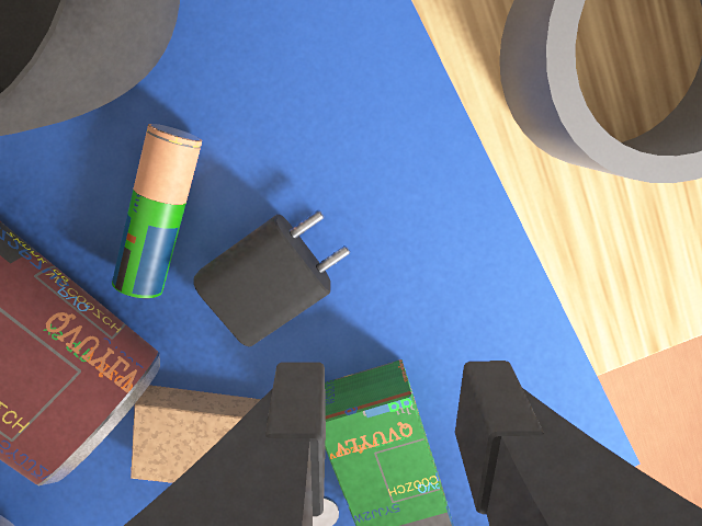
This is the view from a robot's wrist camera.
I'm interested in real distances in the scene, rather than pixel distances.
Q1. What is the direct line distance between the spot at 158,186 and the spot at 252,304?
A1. Approximately 0.059 m

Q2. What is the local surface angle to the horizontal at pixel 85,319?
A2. Approximately 82°

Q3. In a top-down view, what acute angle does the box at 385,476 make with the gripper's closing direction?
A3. Approximately 72°

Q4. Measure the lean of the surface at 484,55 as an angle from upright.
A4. Approximately 90°

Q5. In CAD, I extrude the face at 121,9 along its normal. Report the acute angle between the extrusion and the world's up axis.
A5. Approximately 89°

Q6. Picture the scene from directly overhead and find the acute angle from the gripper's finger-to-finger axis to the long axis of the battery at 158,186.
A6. Approximately 71°

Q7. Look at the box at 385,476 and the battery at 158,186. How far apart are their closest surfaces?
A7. Approximately 0.085 m

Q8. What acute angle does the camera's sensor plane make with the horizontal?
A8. Approximately 18°

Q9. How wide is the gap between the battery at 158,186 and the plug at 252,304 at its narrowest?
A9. Approximately 0.013 m

